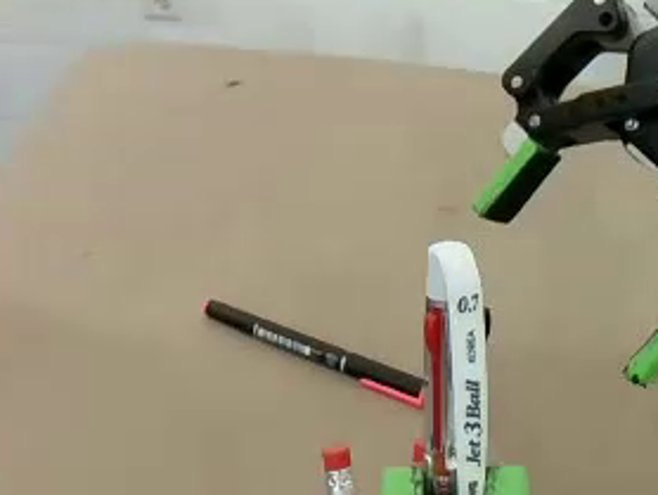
Question: Which one is more distant from the lens: the spot at pixel (379,43) or the spot at pixel (173,256)?
Answer: the spot at pixel (379,43)

Question: Tell me how far it is between the spot at pixel (173,256) and the spot at pixel (202,323).
Answer: 5.8 centimeters

Question: Distance of the spot at pixel (379,43) relative to the spot at pixel (46,133)?
Answer: 117.6 centimeters

Question: Can you tell me whether the spot at pixel (133,375) or the spot at pixel (637,100) is closer to the camera?
Answer: the spot at pixel (637,100)

Question: Work out whether the spot at pixel (171,363) or the spot at pixel (46,133) is the more distant one.
Answer: the spot at pixel (46,133)

Question: please estimate depth for the spot at pixel (202,323)
Answer: 45.2 centimeters

